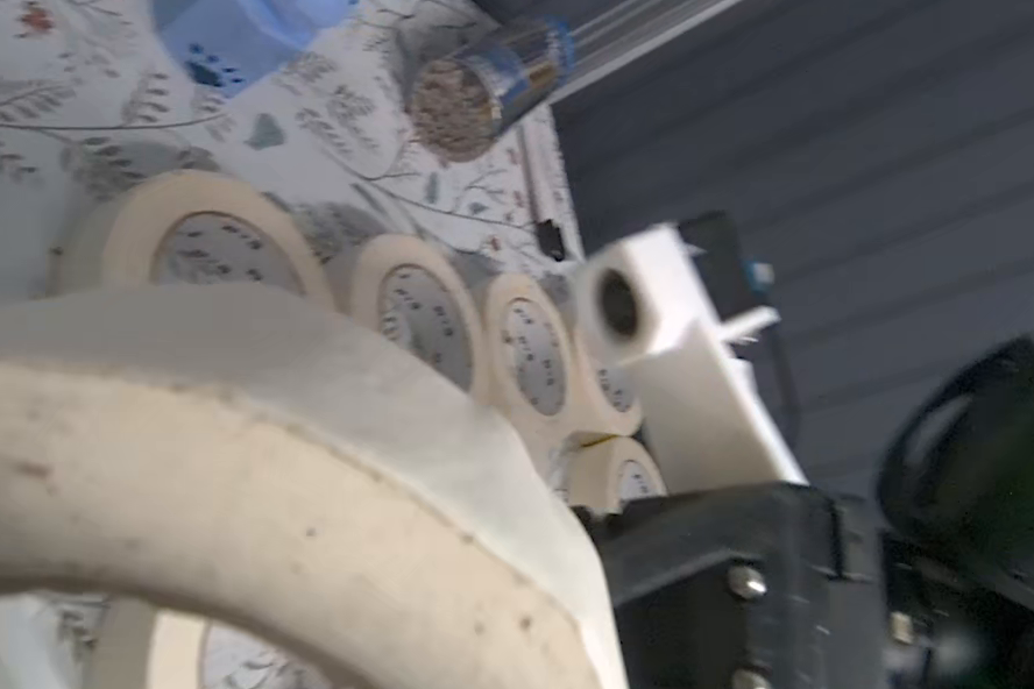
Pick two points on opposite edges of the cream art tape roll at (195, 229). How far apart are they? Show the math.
True span ≈ 9.6 cm
Opposite edges: (75, 229), (305, 239)
Apparent span = √((305 - 75)² + (239 - 229)²) = 230 px
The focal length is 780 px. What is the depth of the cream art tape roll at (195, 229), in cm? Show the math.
Distance = focal length · true span / apparent span = 780 · 9.6 / 230 = 32.6 cm
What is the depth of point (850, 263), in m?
0.741
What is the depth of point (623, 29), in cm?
84.1
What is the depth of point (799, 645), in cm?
17.6
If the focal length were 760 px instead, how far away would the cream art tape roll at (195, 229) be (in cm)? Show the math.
Distance = focal length · true span / apparent span = 760 · 9.6 / 230 = 31.7 cm
